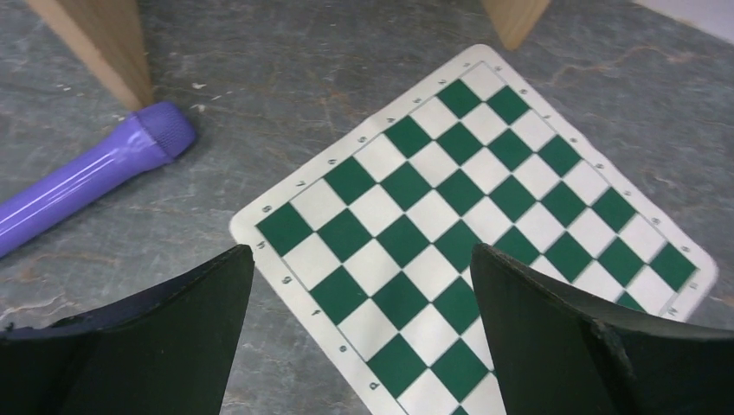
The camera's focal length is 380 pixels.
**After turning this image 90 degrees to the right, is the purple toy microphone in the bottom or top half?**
top

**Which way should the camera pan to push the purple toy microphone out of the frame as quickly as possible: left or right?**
right

